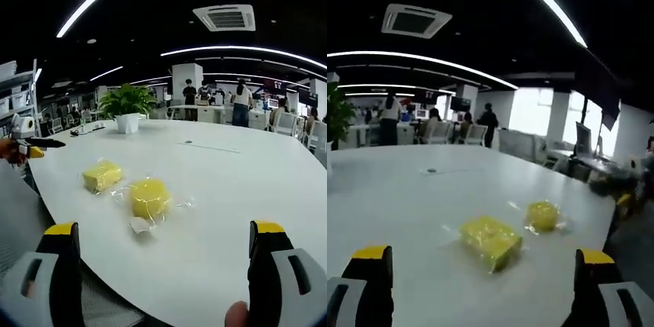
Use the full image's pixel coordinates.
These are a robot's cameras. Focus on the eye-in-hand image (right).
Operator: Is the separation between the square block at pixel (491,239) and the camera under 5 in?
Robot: no
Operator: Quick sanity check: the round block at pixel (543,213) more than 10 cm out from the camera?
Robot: yes
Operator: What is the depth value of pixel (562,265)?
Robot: around 22.4 cm
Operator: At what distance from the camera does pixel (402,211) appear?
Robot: around 28.9 cm
